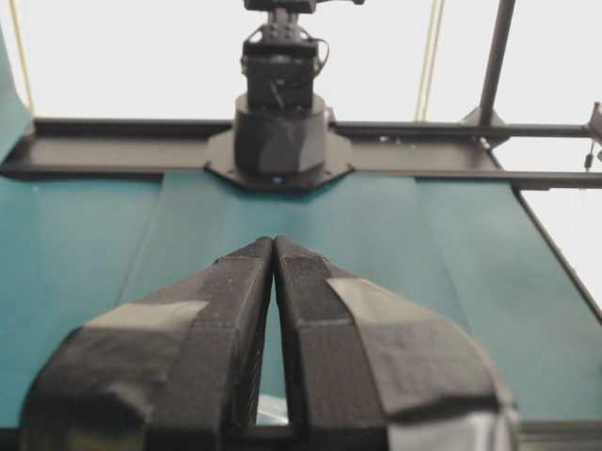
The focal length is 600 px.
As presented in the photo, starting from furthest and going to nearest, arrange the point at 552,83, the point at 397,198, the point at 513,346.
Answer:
1. the point at 552,83
2. the point at 397,198
3. the point at 513,346

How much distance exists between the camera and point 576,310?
1.605 feet

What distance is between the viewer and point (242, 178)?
2.086 ft

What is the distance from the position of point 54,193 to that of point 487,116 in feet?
1.699

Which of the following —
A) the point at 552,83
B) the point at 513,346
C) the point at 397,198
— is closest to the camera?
the point at 513,346

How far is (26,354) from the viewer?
0.437 metres

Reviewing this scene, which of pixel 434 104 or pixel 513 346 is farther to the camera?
pixel 434 104

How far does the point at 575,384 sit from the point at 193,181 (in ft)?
1.360

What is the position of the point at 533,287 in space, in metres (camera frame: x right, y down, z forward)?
(0.209, 0.057, 0.511)

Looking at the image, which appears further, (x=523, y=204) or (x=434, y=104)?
(x=434, y=104)

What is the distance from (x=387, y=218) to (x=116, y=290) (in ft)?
0.878

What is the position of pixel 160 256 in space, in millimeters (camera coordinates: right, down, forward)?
(-117, 32, 539)

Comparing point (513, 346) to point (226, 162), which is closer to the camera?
point (513, 346)

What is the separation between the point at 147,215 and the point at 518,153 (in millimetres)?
444

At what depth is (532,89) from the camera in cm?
87.1

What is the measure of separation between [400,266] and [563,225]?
0.186m

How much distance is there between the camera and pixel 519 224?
1.941 feet

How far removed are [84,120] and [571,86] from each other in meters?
0.675

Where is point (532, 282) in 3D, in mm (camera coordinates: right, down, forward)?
(210, 53, 517)

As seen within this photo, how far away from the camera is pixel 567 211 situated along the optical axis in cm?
60.9

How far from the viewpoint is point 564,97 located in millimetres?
862

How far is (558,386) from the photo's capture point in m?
0.423

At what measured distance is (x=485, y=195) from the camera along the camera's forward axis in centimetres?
63.7
